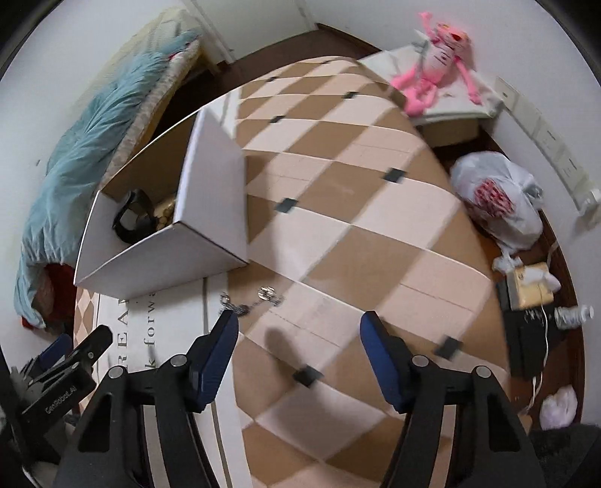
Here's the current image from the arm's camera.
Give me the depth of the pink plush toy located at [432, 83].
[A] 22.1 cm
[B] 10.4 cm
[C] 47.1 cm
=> [C] 47.1 cm
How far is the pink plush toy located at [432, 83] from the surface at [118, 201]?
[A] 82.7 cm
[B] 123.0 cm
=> [A] 82.7 cm
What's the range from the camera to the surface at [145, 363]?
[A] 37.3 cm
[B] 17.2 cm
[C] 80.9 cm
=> [B] 17.2 cm
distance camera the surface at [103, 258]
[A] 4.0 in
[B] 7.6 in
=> [B] 7.6 in
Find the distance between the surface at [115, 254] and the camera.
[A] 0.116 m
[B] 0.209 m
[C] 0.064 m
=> [B] 0.209 m
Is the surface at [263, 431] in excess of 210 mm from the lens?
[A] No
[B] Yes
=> [A] No
